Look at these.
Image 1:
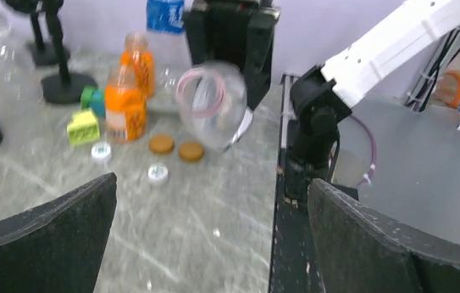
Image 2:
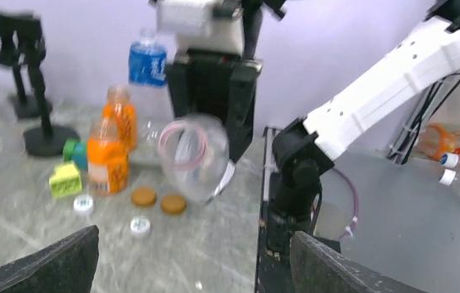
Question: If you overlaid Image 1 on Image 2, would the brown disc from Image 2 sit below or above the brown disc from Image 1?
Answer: Below

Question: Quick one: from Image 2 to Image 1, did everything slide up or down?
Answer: Up

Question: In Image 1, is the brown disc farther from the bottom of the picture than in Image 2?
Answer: Yes

